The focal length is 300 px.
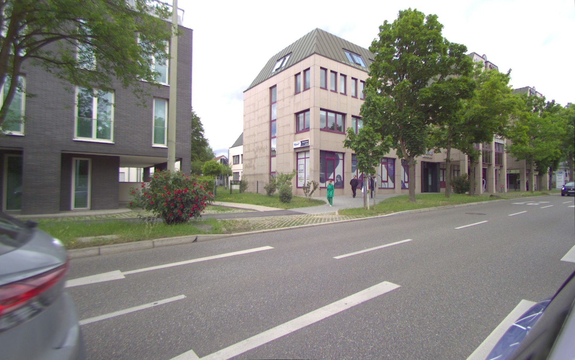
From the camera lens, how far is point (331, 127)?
2582cm

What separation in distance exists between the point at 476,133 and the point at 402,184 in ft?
26.2

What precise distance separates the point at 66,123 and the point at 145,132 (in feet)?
11.5

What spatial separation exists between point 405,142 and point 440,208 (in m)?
4.75

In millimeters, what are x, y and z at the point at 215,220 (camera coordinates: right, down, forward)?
(-2284, 1417, 10015)

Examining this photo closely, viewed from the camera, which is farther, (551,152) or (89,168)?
(551,152)

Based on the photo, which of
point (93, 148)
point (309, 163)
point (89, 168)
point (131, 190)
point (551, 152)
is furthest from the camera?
point (551, 152)

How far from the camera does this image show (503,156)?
37638mm

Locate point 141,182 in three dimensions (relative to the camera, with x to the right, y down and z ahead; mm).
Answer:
(-3983, 153, 8347)

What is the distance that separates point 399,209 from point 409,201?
472 cm

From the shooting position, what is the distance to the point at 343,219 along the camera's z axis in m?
11.0

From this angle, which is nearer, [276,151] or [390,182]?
[276,151]

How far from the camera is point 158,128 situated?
16985mm

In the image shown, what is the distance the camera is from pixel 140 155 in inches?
670

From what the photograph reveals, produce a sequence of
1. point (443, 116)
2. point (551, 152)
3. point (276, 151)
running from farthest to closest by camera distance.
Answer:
point (551, 152) > point (276, 151) > point (443, 116)

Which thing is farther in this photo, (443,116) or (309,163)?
(309,163)

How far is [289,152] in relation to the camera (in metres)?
26.2

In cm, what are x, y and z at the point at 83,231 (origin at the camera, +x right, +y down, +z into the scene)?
(-474, 124, 703)

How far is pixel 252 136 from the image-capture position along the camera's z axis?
3174cm

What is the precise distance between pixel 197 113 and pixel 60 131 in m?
45.9

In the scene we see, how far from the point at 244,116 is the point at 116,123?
61.2 ft

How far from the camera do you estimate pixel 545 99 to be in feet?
130

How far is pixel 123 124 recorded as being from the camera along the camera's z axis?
616 inches
